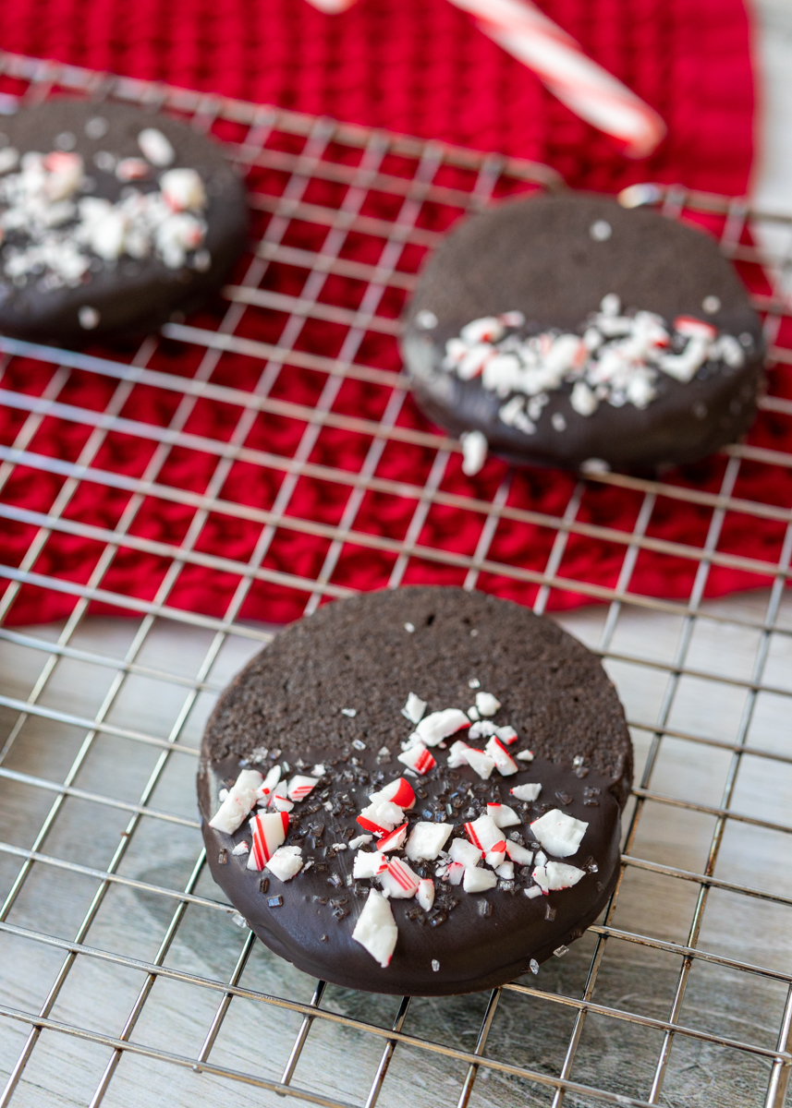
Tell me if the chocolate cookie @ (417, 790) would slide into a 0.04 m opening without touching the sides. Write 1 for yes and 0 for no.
0

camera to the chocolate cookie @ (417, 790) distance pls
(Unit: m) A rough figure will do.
Approx. 0.25 m

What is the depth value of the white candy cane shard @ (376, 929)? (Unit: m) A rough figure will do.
Approx. 0.24 m

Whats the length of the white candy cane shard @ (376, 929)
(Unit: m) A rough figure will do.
Approx. 0.01 m

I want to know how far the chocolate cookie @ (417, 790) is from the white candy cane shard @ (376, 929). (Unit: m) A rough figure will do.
Approx. 0.02 m

